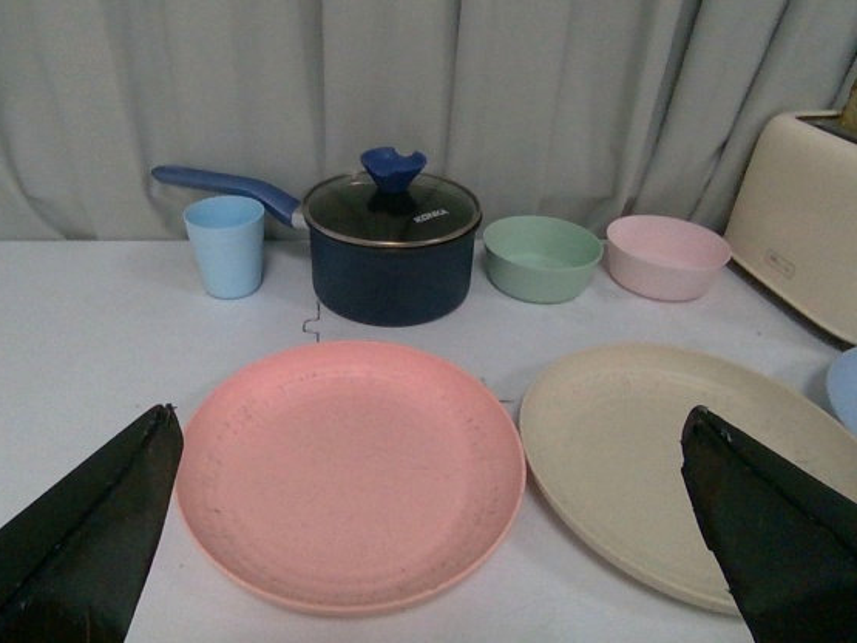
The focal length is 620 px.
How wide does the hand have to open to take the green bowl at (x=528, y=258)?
roughly 4.4 in

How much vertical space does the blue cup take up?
roughly 3.4 in

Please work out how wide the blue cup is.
roughly 2.6 in

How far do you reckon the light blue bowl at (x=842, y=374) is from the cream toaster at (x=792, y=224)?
roughly 5.8 in

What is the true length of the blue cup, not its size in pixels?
roughly 4.1 in

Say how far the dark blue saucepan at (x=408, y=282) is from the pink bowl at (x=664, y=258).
roughly 12.6 in

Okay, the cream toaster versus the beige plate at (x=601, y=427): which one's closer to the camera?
the beige plate

